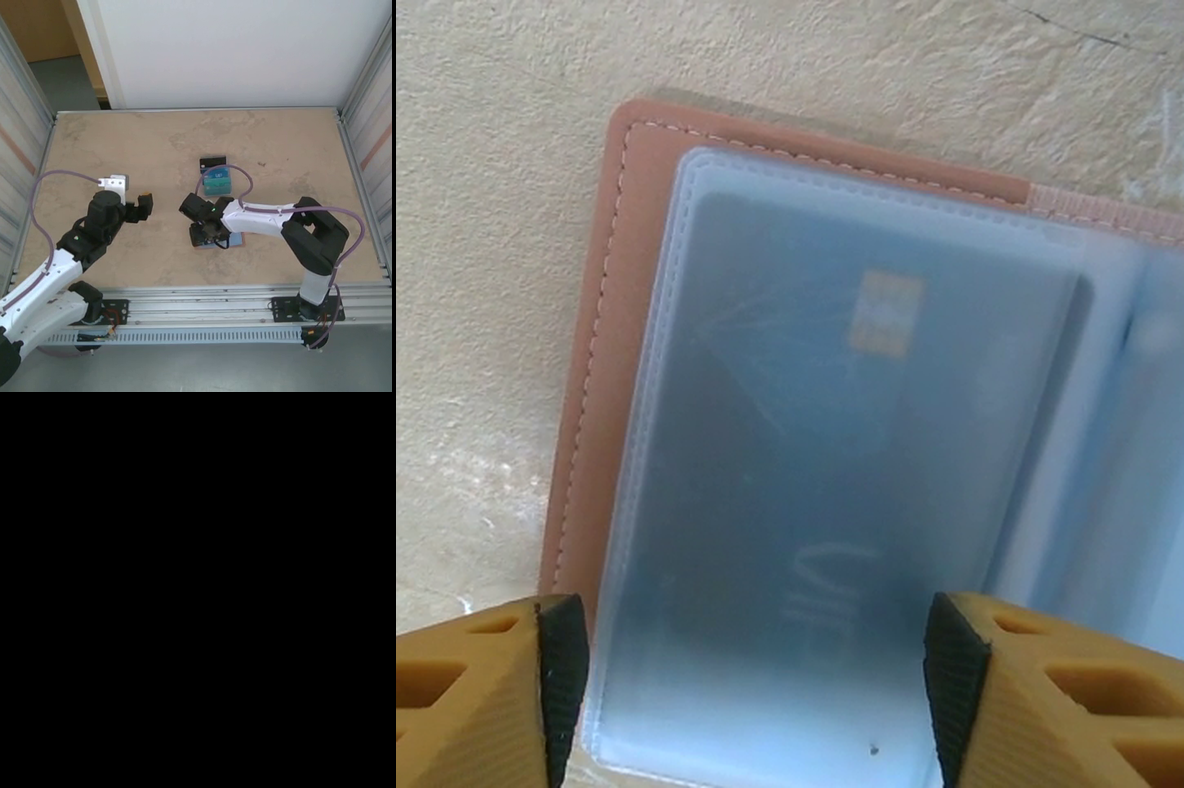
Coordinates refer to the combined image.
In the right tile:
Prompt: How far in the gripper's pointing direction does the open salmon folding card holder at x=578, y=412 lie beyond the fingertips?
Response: 2 centimeters or so.

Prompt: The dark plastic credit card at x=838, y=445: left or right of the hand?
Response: The dark plastic credit card at x=838, y=445? right.

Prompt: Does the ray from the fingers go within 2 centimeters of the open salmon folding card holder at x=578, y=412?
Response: No.

